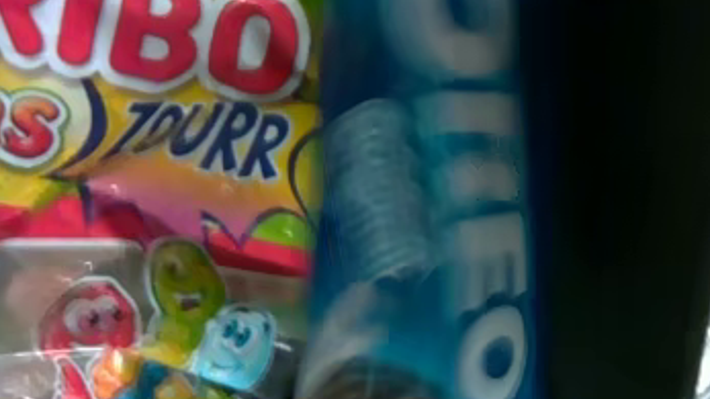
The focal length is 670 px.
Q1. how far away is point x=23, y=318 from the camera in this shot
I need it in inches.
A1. I'd estimate 5.5 inches.

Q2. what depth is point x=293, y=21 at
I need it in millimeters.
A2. 139 millimeters, roughly.

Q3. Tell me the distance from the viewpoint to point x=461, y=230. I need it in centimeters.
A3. Approximately 11.6 centimeters.

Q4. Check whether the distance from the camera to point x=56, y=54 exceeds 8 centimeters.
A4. Yes.

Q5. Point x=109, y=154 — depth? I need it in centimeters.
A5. Roughly 13.9 centimeters.

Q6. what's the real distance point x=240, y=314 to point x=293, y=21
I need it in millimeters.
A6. About 61 millimeters.

